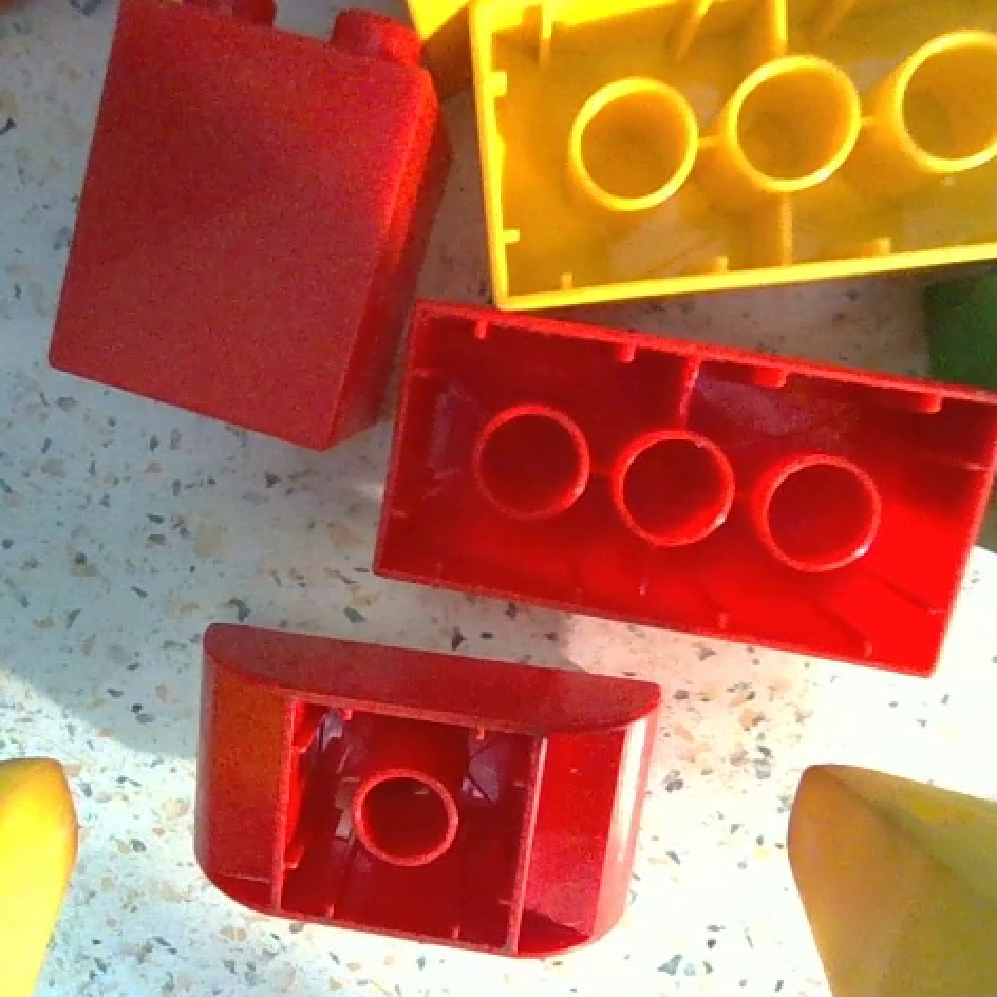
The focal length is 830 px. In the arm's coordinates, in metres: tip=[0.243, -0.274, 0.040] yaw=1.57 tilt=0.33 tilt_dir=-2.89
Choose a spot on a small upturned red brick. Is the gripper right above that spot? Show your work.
Small upturned red brick: at (427, 814)
Spot straight below the gripper: (433, 772)
Offset right in the picture ≈ -0.001 m
Offset up in the picture ≈ -0.007 m
Picture right, in the arm's axes = (cos(yaw), sin(yaw)) = (cos(1.57), sin(1.57)) = (0.001, 1.000)
Picture up, in the arm's axes = (-sin(yaw), cos(yaw)) = (-1.000, 0.001)
Move = offset right × picture right + offset up × picture up = -0.001 × (0.001, 1.000) + (-0.007) × (-1.000, 0.001) = (0.007, -0.001) m
Goal = tip + move = (0.243, -0.274) + (0.007, -0.001) = (0.250, -0.275) m
Distance to move = √(0.007² + (-0.001)²) = 0.007 m
Lined up (within 0.02 m)? 0.007 < 0.02, so yes
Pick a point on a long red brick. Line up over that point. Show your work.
Long red brick: at (691, 486)
Spot straight below the gripper: (433, 772)
Offset right in the picture ≈ 0.029 m
Offset up in the picture ≈ 0.036 m
Picture right, in the arm's axes = (cos(yaw), sin(yaw)) = (cos(1.57), sin(1.57)) = (0.001, 1.000)
Picture up, in the arm's axes = (-sin(yaw), cos(yaw)) = (-1.000, 0.001)
Move = offset right × picture right + offset up × picture up = 0.029 × (0.001, 1.000) + 0.036 × (-1.000, 0.001) = (-0.036, 0.029) m
Goal = tip + move = (0.243, -0.274) + (-0.036, 0.029) = (0.207, -0.245) m
Distance to move = √((-0.036)² + 0.029²) = 0.046 m
Lined up already (within 0.02 m)? 0.046 ≥ 0.02, so no
